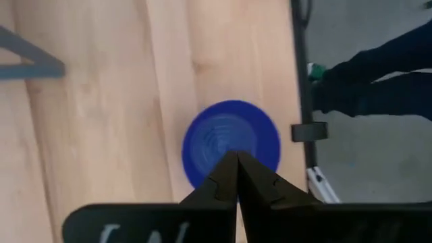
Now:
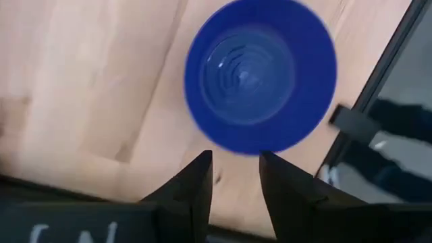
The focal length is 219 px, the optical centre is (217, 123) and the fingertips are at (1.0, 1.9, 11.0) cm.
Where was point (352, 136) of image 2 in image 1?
[315, 141]
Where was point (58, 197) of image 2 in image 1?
out of view
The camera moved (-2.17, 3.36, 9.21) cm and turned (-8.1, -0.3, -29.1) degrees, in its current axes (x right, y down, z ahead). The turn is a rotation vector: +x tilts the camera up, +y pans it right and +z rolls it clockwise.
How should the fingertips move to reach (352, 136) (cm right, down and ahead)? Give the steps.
Match in image 1: (315, 141)
Lens distortion: small
Corrected for the turn = (315, 141) rotated by (8.1, 0.3, 29.1) degrees = (301, 156)
Parallax in x = 301 - 352 = -51 px
Pixels from centre = 301 - 217 = 84 px
Depth = (focal length × move right - pixels from centre × move ahead) / parallax = (219 × (-2.17) - 84 × 9.21) / (-51) = (-475.23 - 773.64) / (-51) = -1248.87 / (-51) = 24.5 cm
Right of the camera = (x - centre x) × depth / focal length = (352 - 217) × 24.5 / 219 = 15.1 cm
Down from the camera = (y - centre y) × depth / focal length = (136 - 123) × 24.5 / 219 = 1.5 cm
Offset = (right, down, depth) - fingertips = (15.1, 1.5, 24.5) - (1.0, 1.9, 11.0) = (14.1, -0.4, 13.5) cm
Between the fingers? no
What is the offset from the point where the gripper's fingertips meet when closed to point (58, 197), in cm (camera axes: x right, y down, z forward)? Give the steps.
Match in image 1: out of view, so can't triangulate
Depth ≈ 19.3 cm
Right of the camera ≈ -14.3 cm
Down from the camera ≈ 6.6 cm
Offset = (right, down, depth) - fingertips = (-14.3, 6.6, 19.3) - (1.0, 1.9, 11.0) = (-15.3, 4.7, 8.3) cm
Between the fingers? no
